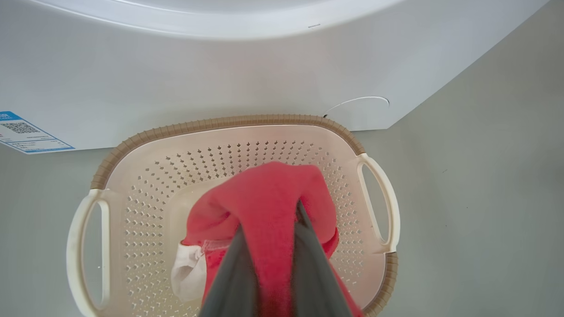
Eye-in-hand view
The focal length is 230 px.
In this picture, how far from the camera is the basket at (227, 124)?
25.3cm
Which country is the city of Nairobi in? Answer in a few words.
It is in Kenya.
Which has the larger distance to the camera, the surface at (431, 283) or the surface at (240, 17)?
The surface at (431, 283)
For the surface at (338, 179) and the surface at (182, 37), whose distance to the camera is larger?
The surface at (338, 179)
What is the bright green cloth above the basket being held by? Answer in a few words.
The cloth is red, held by the gripper.
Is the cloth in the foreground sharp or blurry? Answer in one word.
Blurry
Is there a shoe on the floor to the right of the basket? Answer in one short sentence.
No, there is no shoe there.
